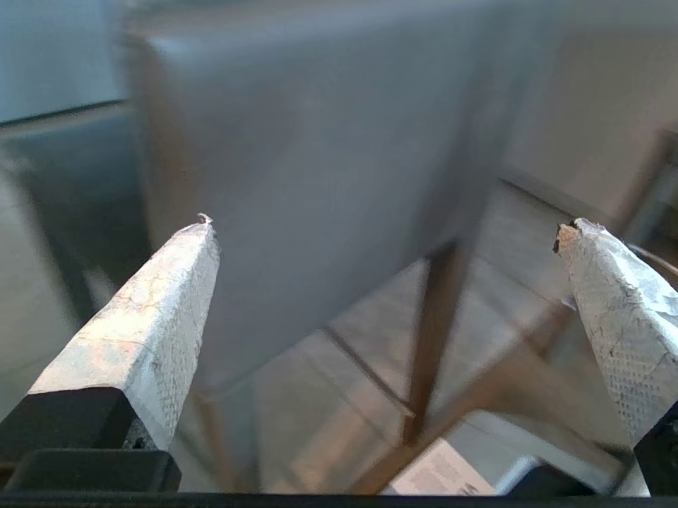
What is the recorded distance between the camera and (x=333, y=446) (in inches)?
34.46

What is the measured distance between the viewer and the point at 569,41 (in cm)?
119.7

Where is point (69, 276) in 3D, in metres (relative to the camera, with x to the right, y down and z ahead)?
(-0.358, 0.030, 0.608)

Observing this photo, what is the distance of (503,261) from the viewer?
1372 mm

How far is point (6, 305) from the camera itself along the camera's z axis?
1.09 metres

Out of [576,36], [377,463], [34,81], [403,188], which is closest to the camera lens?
[403,188]

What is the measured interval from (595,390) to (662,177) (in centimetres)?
56.0

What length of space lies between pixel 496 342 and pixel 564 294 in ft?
1.05

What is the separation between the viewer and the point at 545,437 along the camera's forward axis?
0.93 meters

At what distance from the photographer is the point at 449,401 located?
3.197ft

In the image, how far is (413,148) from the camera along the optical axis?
305 mm

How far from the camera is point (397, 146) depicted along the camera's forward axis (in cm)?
29.3

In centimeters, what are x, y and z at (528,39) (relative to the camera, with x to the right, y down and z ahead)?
(14.5, -16.4, 34.1)

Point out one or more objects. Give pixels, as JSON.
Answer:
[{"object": "backrest", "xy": [320, 177]}]

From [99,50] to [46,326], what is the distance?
3.777 feet

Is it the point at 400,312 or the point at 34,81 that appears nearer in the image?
the point at 400,312

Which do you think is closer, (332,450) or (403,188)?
(403,188)

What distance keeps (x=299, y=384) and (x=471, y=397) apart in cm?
37.9
